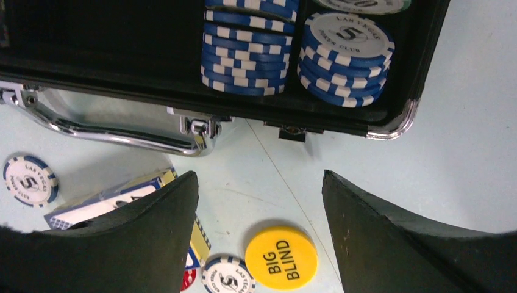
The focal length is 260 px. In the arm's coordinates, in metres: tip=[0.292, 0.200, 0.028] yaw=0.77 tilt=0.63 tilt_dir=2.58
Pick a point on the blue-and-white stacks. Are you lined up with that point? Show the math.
Blue-and-white stacks: at (344, 49)
Spot straight below the gripper: (264, 167)
Error right in the image: about 0.039 m
Error up in the image: about 0.066 m
Image right, in the arm's axes = (cos(yaw), sin(yaw)) = (cos(0.77), sin(0.77)) = (0.718, 0.696)
Image up, in the arm's axes = (-sin(yaw), cos(yaw)) = (-0.696, 0.718)
Move = error right * image right + error up * image up = 0.039 * (0.718, 0.696) + 0.066 * (-0.696, 0.718) = (-0.018, 0.075) m
New position = tip + move = (0.292, 0.200) + (-0.018, 0.075) = (0.274, 0.275) m
Length of the move = sqrt((-0.018)^2 + 0.075^2) = 0.077 m
Lined up (within 0.02 m)? 0.077 >= 0.02, so no
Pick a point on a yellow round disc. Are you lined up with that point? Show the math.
Yellow round disc: at (282, 258)
Spot straight below the gripper: (264, 167)
Error right in the image: about 0.013 m
Error up in the image: about -0.064 m
Image right, in the arm's axes = (cos(yaw), sin(yaw)) = (cos(0.77), sin(0.77)) = (0.718, 0.696)
Image up, in the arm's axes = (-sin(yaw), cos(yaw)) = (-0.696, 0.718)
Move = error right * image right + error up * image up = 0.013 * (0.718, 0.696) + (-0.064) * (-0.696, 0.718) = (0.054, -0.037) m
New position = tip + move = (0.292, 0.200) + (0.054, -0.037) = (0.346, 0.163) m
Length of the move = sqrt(0.054^2 + (-0.037)^2) = 0.065 m
Lined up (within 0.02 m)? 0.065 >= 0.02, so no
